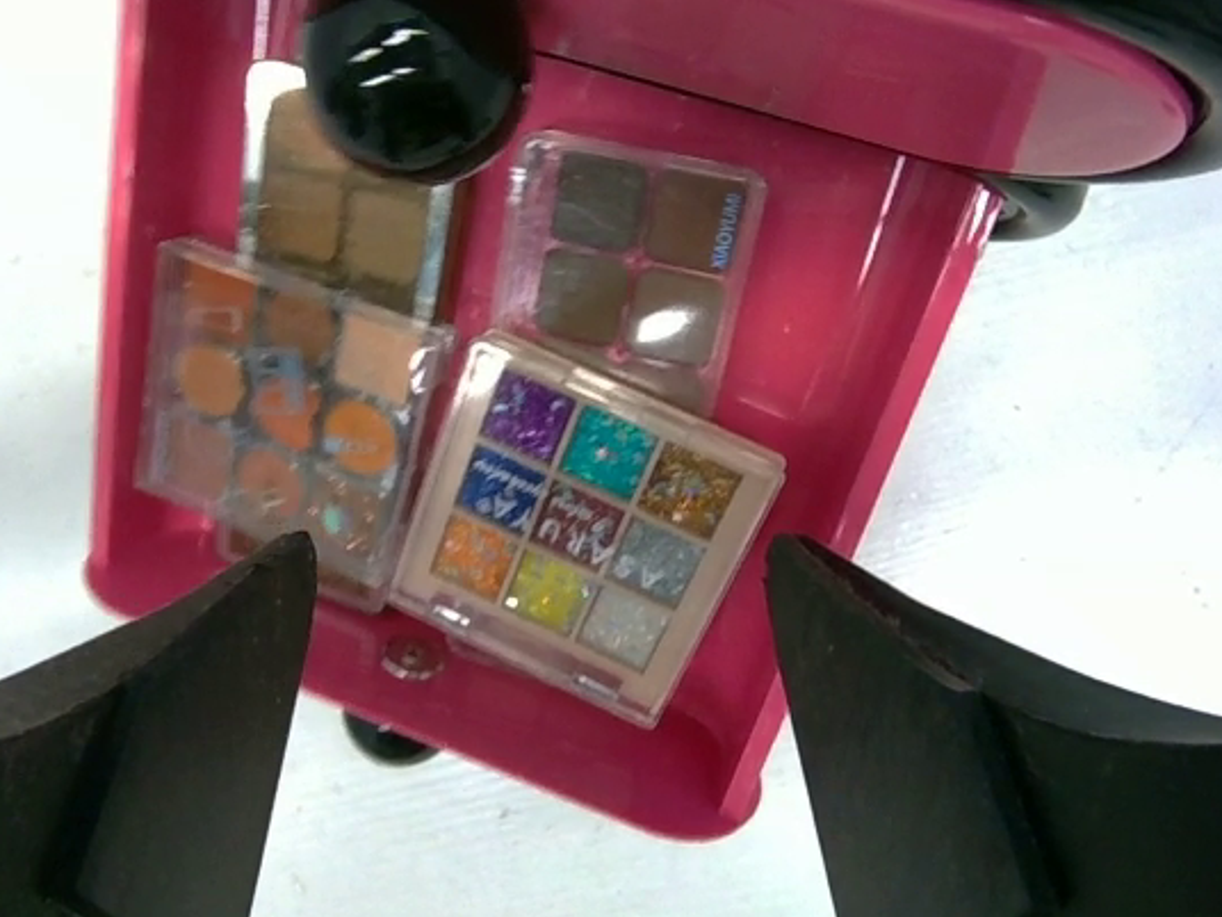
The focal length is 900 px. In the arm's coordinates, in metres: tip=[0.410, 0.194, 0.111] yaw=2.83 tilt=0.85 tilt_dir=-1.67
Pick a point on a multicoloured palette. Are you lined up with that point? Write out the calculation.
Multicoloured palette: pixel (587, 518)
Spot straight below the gripper: (590, 521)
Error right in the image ≈ -0.001 m
Error up in the image ≈ 0.001 m
Image right, in the arm's axes = (cos(yaw), sin(yaw)) = (cos(2.83), sin(2.83)) = (-0.952, 0.307)
Image up, in the arm's axes = (-sin(yaw), cos(yaw)) = (-0.307, -0.952)
Move = error right × image right + error up × image up = -0.001 × (-0.952, 0.307) + 0.001 × (-0.307, -0.952) = (0.001, -0.001) m
Goal = tip + move = (0.410, 0.194) + (0.001, -0.001) = (0.411, 0.193) m
Distance to move = √(0.001² + (-0.001)²) = 0.001 m
Lined up (within 0.02 m)? 0.001 < 0.02, so yes
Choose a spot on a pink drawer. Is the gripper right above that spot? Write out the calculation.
Pink drawer: pixel (878, 302)
Spot straight below the gripper: (590, 521)
Error right in the image ≈ 0.060 m
Error up in the image ≈ 0.047 m
Image right, in the arm's axes = (cos(yaw), sin(yaw)) = (cos(2.83), sin(2.83)) = (-0.952, 0.307)
Image up, in the arm's axes = (-sin(yaw), cos(yaw)) = (-0.307, -0.952)
Move = error right × image right + error up × image up = 0.060 × (-0.952, 0.307) + 0.047 × (-0.307, -0.952) = (-0.072, -0.026) m
Goal = tip + move = (0.410, 0.194) + (-0.072, -0.026) = (0.338, 0.168) m
Distance to move = √((-0.072)² + (-0.026)²) = 0.077 m
Lined up (within 0.02 m)? 0.077 ≥ 0.02, so no
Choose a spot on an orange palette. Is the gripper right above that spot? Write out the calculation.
Orange palette: pixel (283, 416)
Spot straight below the gripper: (590, 521)
Error right in the image ≈ -0.073 m
Error up in the image ≈ 0.025 m
Image right, in the arm's axes = (cos(yaw), sin(yaw)) = (cos(2.83), sin(2.83)) = (-0.952, 0.307)
Image up, in the arm's axes = (-sin(yaw), cos(yaw)) = (-0.307, -0.952)
Move = error right × image right + error up × image up = -0.073 × (-0.952, 0.307) + 0.025 × (-0.307, -0.952) = (0.062, -0.046) m
Goal = tip + move = (0.410, 0.194) + (0.062, -0.046) = (0.472, 0.148) m
Distance to move = √(0.062² + (-0.046)²) = 0.077 m
Lined up (within 0.02 m)? 0.077 ≥ 0.02, so no
